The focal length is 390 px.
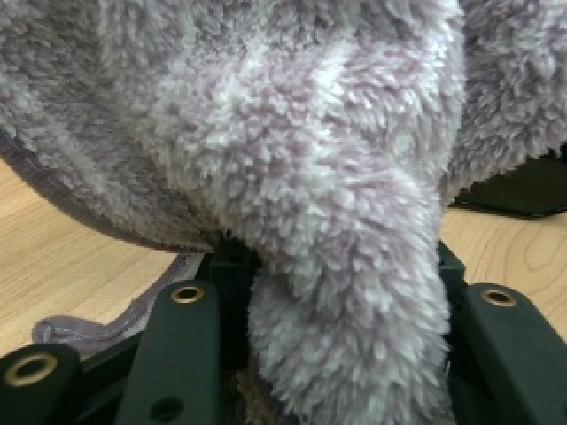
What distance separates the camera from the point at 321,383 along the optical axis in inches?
2.49

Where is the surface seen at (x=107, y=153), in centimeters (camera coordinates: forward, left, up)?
(7.7, 3.5, 1.2)

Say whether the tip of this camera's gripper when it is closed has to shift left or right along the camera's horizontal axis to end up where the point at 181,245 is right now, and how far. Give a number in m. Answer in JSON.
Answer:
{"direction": "left", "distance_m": 0.033}

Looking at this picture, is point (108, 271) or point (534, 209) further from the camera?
point (534, 209)

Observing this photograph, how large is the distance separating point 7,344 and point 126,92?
0.122 m

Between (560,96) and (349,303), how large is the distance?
53mm

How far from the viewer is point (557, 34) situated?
0.066 m

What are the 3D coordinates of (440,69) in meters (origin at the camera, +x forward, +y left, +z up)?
(0.066, -0.027, 0.024)

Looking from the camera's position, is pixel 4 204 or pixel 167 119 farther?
pixel 4 204

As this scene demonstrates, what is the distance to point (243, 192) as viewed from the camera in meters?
0.065

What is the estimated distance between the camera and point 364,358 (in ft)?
0.199

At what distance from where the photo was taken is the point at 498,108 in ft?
0.240

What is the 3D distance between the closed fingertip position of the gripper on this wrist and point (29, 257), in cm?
13.0

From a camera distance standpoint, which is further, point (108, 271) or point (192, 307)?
point (108, 271)

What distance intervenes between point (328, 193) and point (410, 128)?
0.065ft

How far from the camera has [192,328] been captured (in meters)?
0.064

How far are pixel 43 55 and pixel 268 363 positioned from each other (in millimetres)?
68

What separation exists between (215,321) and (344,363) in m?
0.023

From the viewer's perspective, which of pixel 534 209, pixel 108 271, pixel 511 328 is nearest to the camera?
pixel 511 328

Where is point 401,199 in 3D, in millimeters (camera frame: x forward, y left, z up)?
(64, -20, 2)

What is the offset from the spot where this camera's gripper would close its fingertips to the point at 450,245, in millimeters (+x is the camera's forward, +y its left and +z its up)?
(75, -73, -8)

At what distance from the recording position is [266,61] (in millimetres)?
69

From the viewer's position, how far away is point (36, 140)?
0.234 feet

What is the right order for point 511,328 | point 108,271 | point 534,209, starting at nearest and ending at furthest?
1. point 511,328
2. point 108,271
3. point 534,209

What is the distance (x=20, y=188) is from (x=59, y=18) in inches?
6.16

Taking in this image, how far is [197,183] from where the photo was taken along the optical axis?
69 millimetres

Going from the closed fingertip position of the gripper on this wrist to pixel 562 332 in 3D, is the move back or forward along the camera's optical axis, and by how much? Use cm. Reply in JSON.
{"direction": "forward", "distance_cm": 4.8}
